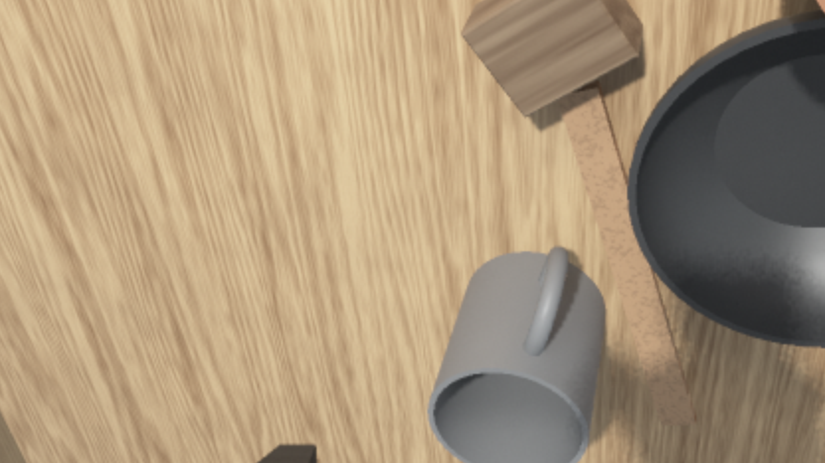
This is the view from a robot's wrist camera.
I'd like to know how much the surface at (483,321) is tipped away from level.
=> 90 deg
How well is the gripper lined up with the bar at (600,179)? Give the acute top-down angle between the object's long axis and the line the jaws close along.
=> 72 deg
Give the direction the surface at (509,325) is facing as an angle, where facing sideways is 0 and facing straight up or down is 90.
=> 0 deg
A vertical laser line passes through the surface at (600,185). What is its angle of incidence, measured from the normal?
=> 0 deg
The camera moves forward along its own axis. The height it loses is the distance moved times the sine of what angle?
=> 49 deg
